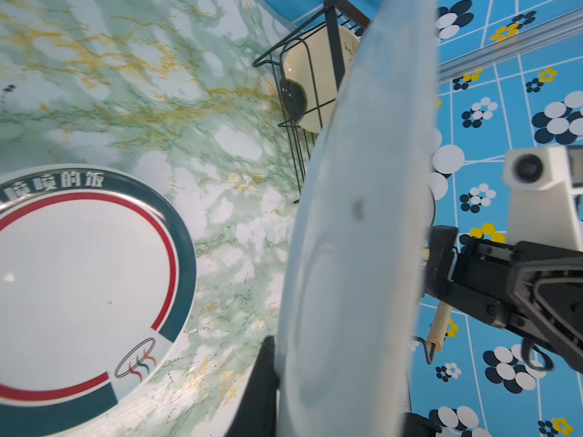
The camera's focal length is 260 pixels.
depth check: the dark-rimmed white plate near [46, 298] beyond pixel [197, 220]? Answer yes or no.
no

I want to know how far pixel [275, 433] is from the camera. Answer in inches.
approx. 2.6 in

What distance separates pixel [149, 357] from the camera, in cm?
approx. 23.5 cm

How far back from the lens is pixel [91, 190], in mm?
approx. 210 mm

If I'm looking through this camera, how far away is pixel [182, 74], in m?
approx. 0.307 m

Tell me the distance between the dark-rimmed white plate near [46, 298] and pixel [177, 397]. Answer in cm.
approx. 15.8 cm

